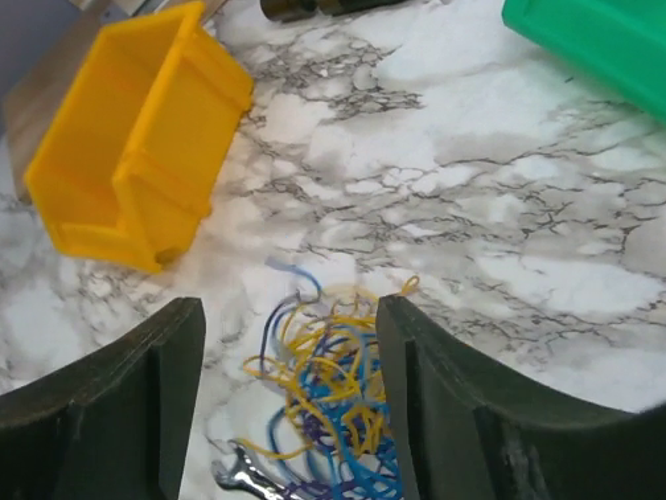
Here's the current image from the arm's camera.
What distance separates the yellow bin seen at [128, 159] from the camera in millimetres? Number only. 310
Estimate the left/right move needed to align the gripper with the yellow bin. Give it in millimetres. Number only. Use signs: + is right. -101
